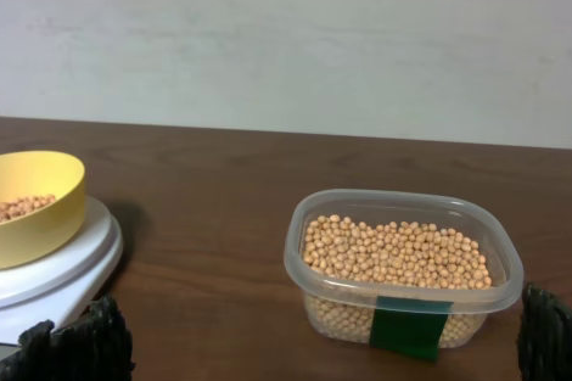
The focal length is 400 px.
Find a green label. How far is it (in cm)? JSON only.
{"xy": [405, 331], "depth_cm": 26.2}
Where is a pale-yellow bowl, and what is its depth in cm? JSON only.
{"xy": [3, 178], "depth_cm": 33.8}
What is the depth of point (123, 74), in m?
0.59
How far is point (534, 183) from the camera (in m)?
0.51
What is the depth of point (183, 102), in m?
0.60
